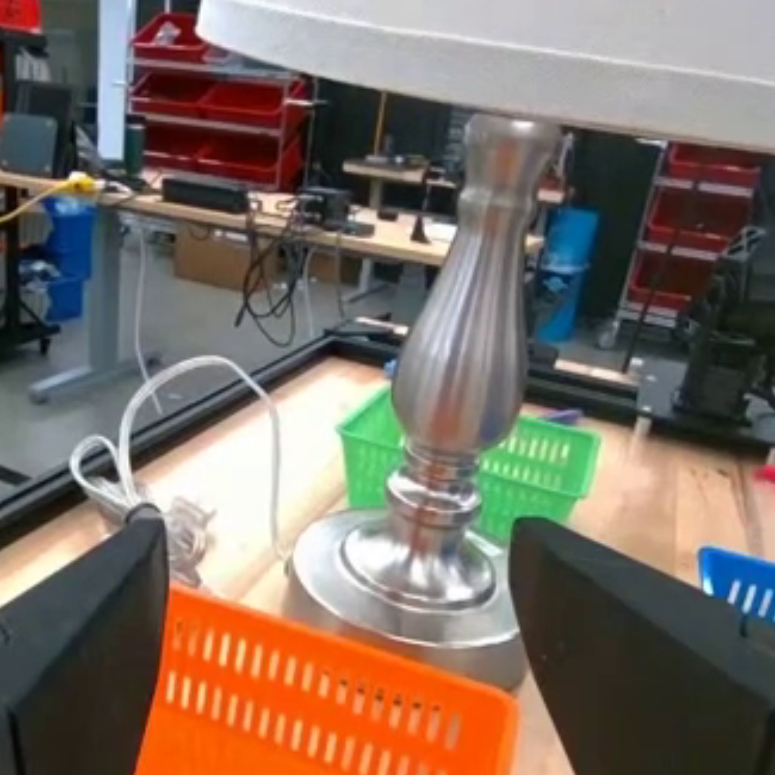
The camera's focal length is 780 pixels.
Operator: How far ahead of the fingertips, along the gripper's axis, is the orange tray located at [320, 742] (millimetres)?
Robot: Roughly 141 mm ahead of the tips.
